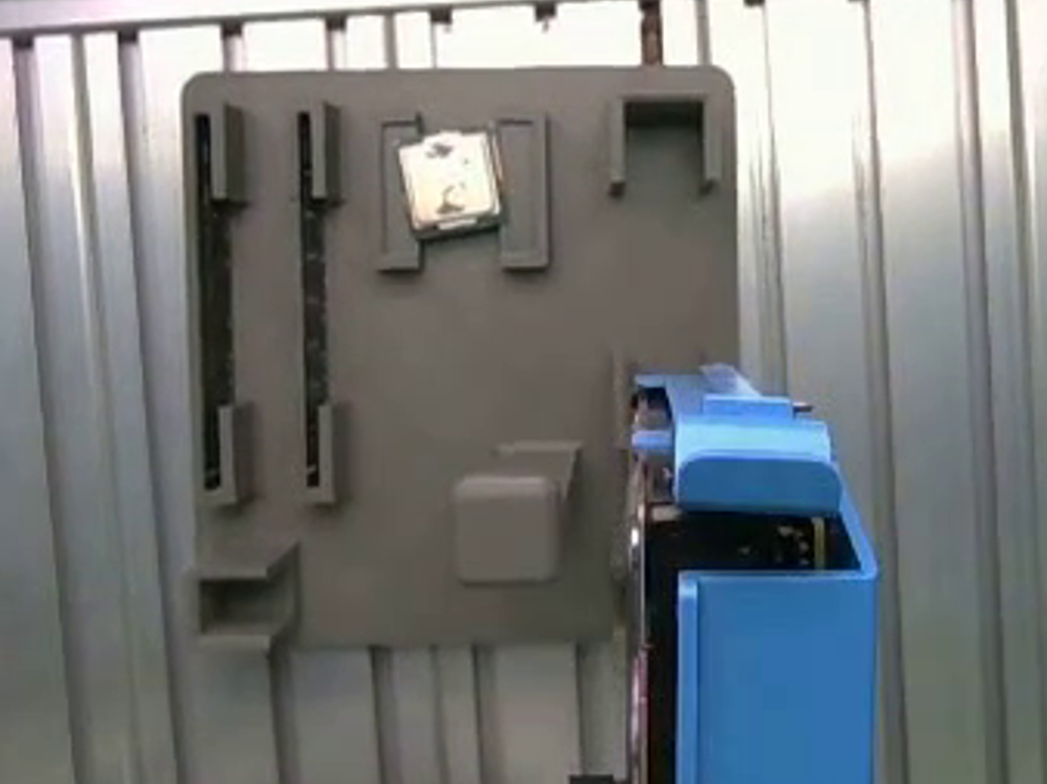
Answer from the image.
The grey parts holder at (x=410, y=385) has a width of 0.199 m.
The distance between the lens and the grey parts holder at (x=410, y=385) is 0.463 m.
